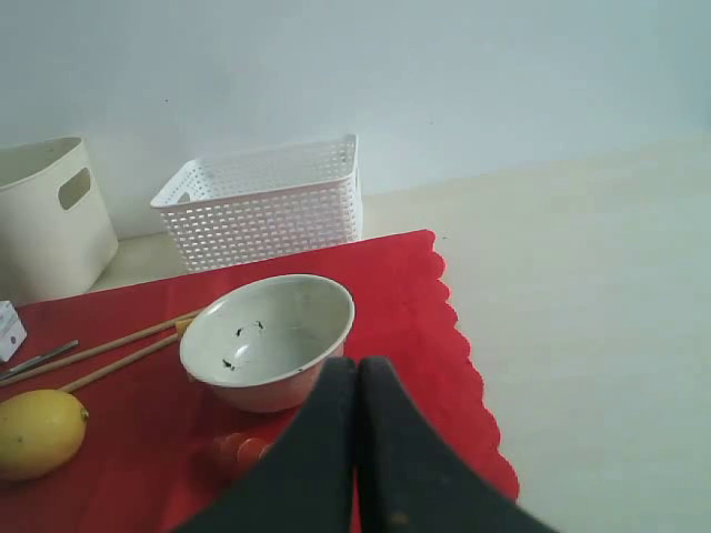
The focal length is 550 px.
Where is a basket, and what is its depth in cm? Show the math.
Pixel: (260, 204)
Endpoints: (164, 220), (359, 189)
Apparent span = √((359 - 164)² + (220 - 189)²) = 197 px
Actual span ≈ 20.1 cm
Depth = focal length · actual span / apparent span = 550 · 20.1 / 197 = 56.1 cm
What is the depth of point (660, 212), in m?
0.541
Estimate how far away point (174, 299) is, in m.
0.549
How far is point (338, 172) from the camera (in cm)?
66.8
